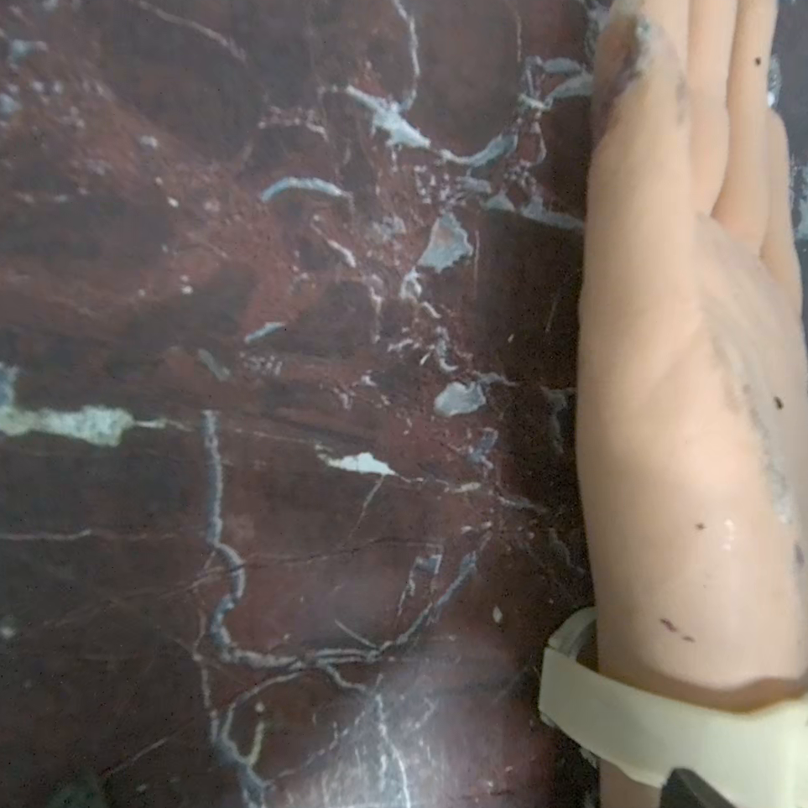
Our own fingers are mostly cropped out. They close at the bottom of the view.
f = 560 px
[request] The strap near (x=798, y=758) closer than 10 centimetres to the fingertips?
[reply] Yes.
